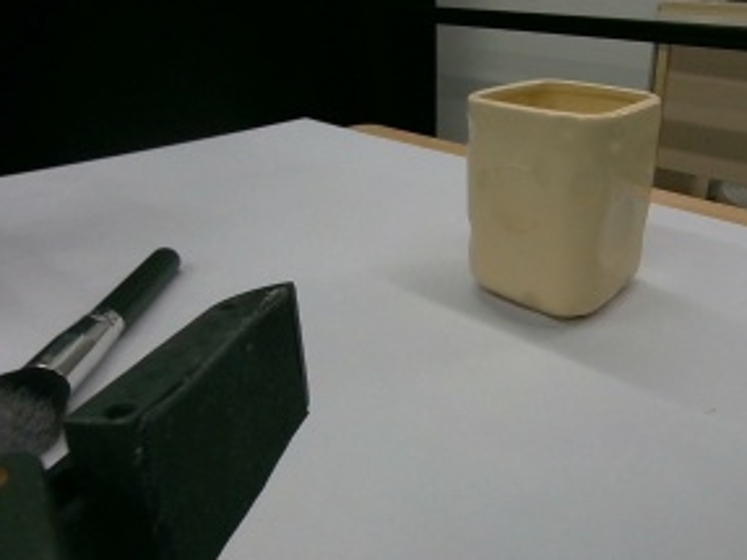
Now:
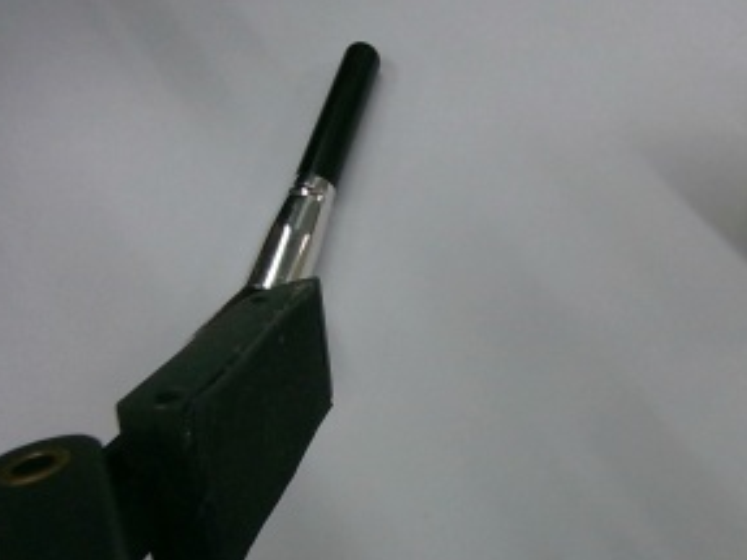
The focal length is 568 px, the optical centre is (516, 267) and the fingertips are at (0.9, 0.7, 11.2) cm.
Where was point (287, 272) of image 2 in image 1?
[65, 360]
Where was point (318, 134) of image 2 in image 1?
[120, 289]
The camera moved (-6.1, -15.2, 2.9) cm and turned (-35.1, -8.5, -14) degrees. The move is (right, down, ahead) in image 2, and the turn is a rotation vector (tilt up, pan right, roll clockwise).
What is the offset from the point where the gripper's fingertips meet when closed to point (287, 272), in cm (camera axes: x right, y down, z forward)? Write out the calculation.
In image 1: (65, 360)
Lens distortion: small
Without the rotation = (65, 360) rotated by (35.1, 8.5, 14) degrees = (170, -110)
Parallax in y = -110 - 272 = -382 px
Pixels from centre = -110 - 267 = -377 px
Depth = (focal length × move down - pixels from centre × move ahead) / parallax = (568 × (-15.2) - (-377) × 2.9) / (-382) = (-8633.6 - (-1093.3)) / (-382) = -7540.3 / (-382) = 19.7 cm
Right of the camera = (x - centre x) × depth / focal length = (287 - 516) × 19.7 / 568 = -7.9 cm
Down from the camera = (y - centre y) × depth / focal length = (272 - 267) × 19.7 / 568 = 0.2 cm
From the fingertips = (right, down, depth) - fingertips = (-7.9, 0.2, 19.7) - (0.9, 0.7, 11.2) = (-8.8, -0.5, 8.5) cm
Is that point where the fingertips would close? no
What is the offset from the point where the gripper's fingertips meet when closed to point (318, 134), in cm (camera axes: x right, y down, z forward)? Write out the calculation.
In image 1: (120, 289)
Lens distortion: small
Without the rotation = (120, 289) rotated by (35.1, 8.5, 14) degrees = (213, -191)
Parallax in y = -191 - 134 = -325 px
Pixels from centre = -191 - 267 = -458 px
Depth = (focal length × move down - pixels from centre × move ahead) / parallax = (568 × (-15.2) - (-458) × 2.9) / (-325) = (-8633.6 - (-1328.2)) / (-325) = -7305.4 / (-325) = 22.5 cm
Right of the camera = (x - centre x) × depth / focal length = (318 - 516) × 22.5 / 568 = -7.8 cm
Down from the camera = (y - centre y) × depth / focal length = (134 - 267) × 22.5 / 568 = -5.3 cm
From the fingertips = (right, down, depth) - fingertips = (-7.8, -5.3, 22.5) - (0.9, 0.7, 11.2) = (-8.7, -6.0, 11.3) cm
Is that point where the fingertips would close? no
